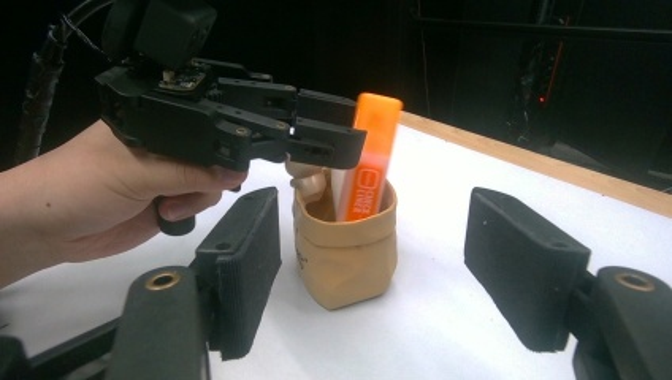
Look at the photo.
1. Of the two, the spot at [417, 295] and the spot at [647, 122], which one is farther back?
the spot at [647, 122]
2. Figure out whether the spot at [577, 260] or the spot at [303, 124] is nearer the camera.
the spot at [577, 260]
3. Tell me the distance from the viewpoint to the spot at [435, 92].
roughly 1.486m
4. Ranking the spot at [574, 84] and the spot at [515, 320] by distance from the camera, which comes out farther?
the spot at [574, 84]
